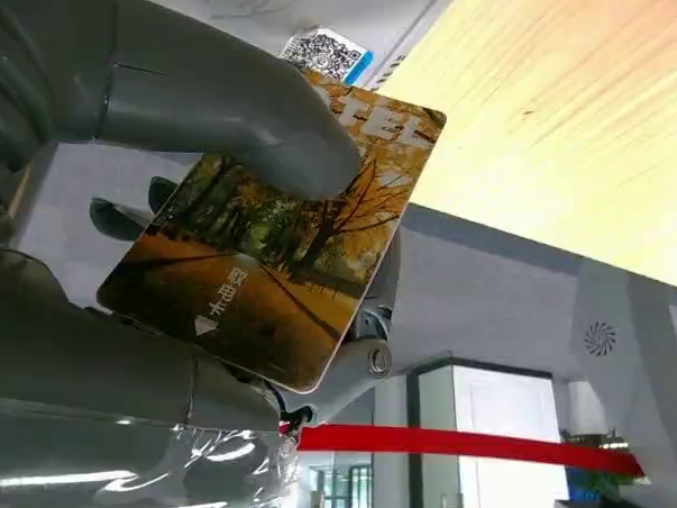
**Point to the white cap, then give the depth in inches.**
I don't see the white cap anywhere in the frame.

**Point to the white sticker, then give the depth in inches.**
column 326, row 54, 5.8 in

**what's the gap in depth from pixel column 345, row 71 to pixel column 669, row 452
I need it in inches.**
Pixel column 669, row 452 is farther by 34.1 in.

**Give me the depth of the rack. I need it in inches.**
I can't tell, because I don't see any rack.

